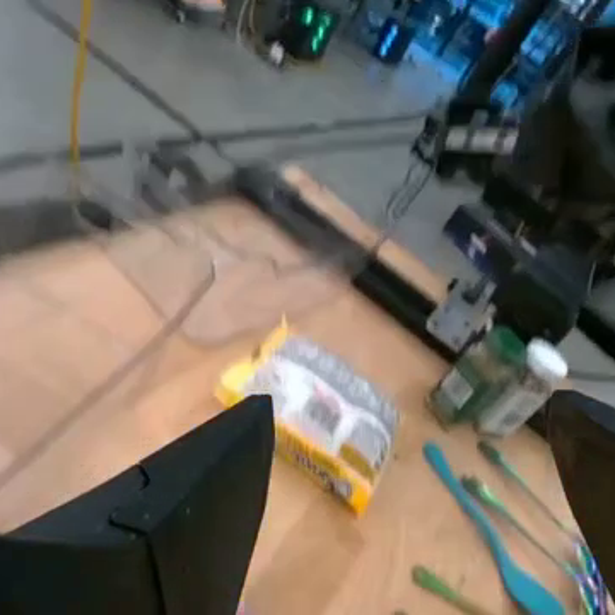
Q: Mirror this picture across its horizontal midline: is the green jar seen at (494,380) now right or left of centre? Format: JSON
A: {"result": "right"}
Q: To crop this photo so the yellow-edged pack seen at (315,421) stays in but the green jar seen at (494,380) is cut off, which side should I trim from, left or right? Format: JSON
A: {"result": "right"}
